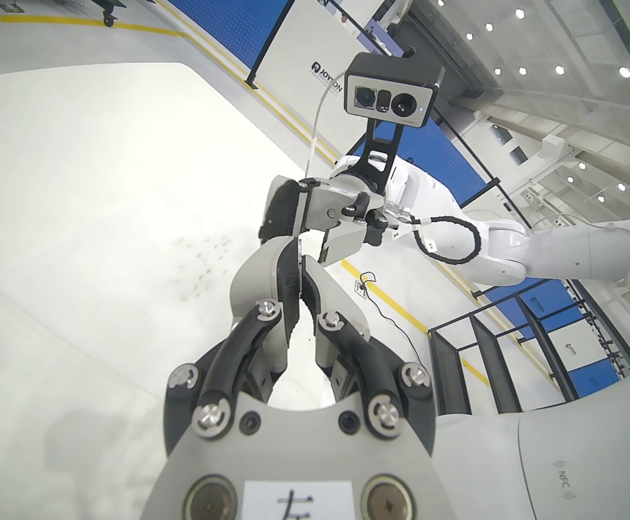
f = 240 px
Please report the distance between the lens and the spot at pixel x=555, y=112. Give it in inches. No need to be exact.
Close to 161 inches.

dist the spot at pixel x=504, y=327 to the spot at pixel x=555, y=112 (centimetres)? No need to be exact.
Around 436 centimetres, point to point.

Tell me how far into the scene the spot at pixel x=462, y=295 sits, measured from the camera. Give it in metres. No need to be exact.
I'd estimate 3.36 metres.

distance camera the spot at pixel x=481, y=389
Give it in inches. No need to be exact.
84 inches.

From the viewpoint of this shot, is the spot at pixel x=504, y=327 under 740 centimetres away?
yes

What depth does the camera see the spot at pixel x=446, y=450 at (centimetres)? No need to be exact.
It's roughly 30 centimetres from the lens.

